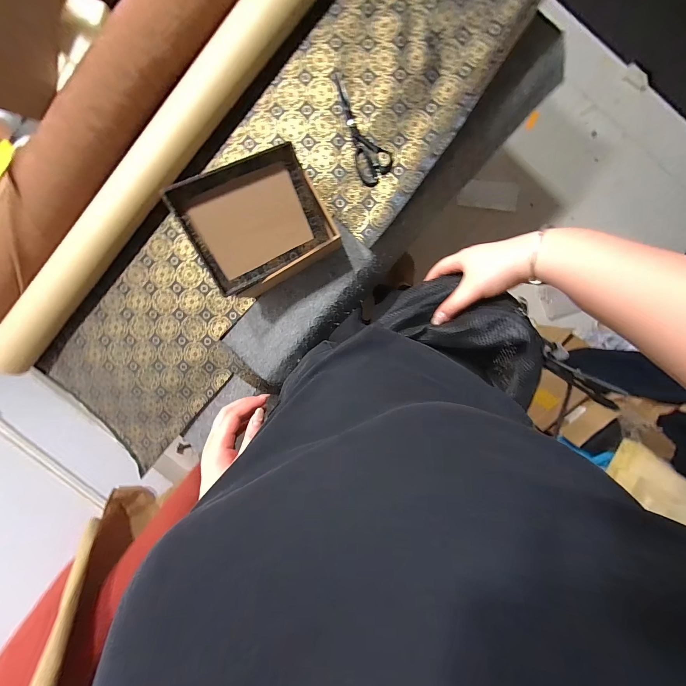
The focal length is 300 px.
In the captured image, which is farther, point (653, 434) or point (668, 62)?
point (668, 62)

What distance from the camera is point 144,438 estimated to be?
0.82 meters

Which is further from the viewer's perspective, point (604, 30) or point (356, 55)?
point (604, 30)

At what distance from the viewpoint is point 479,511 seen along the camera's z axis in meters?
0.14

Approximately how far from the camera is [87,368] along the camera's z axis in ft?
2.64

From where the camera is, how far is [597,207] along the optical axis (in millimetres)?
1349

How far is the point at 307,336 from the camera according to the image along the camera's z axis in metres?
0.76

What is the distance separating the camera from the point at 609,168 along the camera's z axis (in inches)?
50.61

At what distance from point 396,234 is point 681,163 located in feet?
4.74

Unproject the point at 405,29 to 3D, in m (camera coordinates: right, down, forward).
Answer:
(0.133, -0.672, 0.644)

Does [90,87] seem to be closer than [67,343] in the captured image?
Yes

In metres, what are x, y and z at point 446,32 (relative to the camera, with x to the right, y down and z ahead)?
(0.220, -0.662, 0.641)

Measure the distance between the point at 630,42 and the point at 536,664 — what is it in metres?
2.07

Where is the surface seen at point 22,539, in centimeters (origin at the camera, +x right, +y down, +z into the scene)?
(-135.4, 83.3, 127.0)

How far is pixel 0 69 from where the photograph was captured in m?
0.56

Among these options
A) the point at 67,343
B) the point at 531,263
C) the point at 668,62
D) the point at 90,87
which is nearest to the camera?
the point at 531,263

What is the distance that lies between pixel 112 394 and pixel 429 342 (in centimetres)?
86.0

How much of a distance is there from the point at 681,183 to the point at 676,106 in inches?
11.69

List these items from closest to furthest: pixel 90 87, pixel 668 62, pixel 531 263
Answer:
pixel 531 263
pixel 90 87
pixel 668 62

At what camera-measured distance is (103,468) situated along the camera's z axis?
4.892 feet

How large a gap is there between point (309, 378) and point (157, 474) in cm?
159.7

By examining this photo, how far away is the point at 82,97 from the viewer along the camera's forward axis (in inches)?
23.31

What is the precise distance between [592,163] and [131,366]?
6.256 ft
